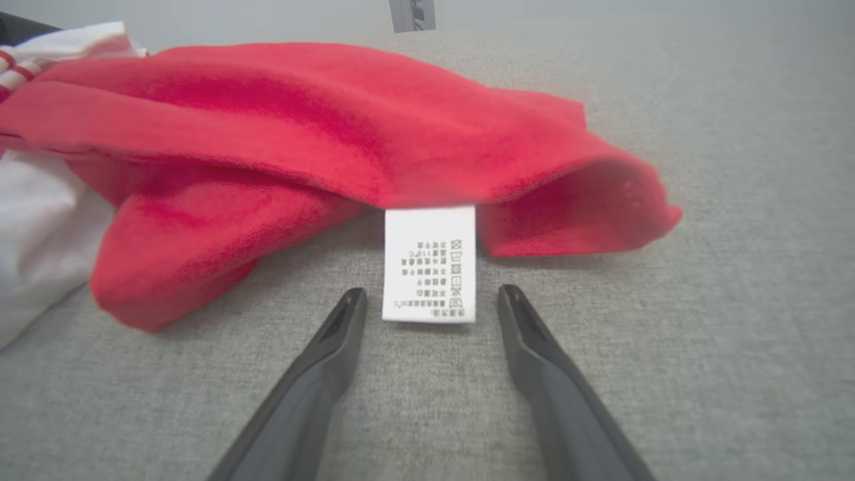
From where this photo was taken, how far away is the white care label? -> 9.0 centimeters, roughly.
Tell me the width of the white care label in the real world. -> It measures about 2.5 centimeters.
